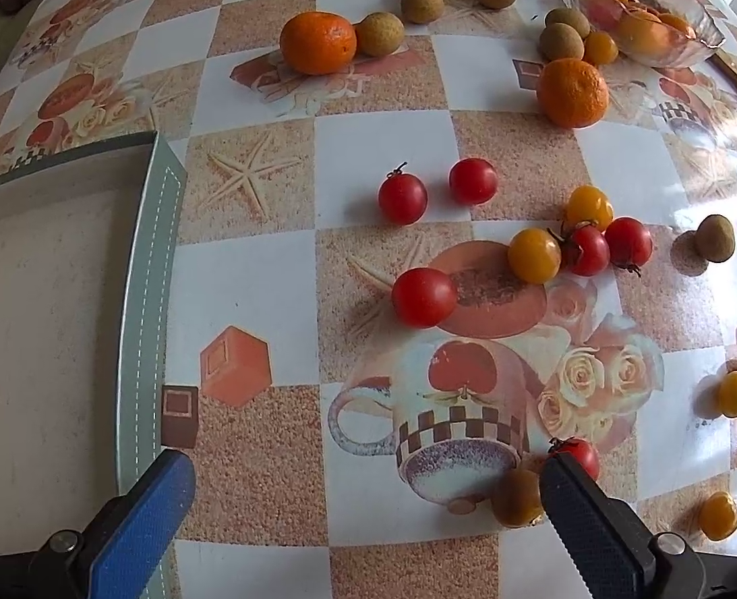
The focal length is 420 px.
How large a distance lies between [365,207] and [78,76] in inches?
9.68

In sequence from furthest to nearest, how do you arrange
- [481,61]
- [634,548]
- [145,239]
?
[481,61]
[145,239]
[634,548]

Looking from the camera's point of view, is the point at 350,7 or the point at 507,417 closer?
the point at 507,417

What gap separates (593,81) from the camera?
0.158 meters

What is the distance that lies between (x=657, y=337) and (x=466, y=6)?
0.224 meters

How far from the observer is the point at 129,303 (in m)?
0.128

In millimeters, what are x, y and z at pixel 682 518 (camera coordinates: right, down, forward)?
(145, 96, 130)

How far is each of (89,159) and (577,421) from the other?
0.804 ft

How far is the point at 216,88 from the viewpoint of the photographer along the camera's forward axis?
0.198 meters

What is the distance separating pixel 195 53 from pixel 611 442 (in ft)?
0.987

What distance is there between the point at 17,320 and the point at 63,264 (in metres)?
0.042

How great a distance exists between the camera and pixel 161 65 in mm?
208

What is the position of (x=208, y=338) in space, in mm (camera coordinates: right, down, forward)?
(-65, 15, 160)

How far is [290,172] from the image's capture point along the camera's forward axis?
17.9 cm

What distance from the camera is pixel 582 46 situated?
182 mm

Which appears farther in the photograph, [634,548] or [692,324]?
[692,324]

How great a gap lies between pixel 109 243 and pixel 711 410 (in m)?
0.299

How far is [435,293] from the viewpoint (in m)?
0.143

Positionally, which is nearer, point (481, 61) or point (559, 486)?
point (559, 486)

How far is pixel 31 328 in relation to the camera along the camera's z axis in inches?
6.24

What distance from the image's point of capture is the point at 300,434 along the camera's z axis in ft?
0.486

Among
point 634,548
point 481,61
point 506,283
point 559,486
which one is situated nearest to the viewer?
point 634,548

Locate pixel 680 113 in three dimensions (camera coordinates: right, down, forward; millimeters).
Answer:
(198, -124, 191)
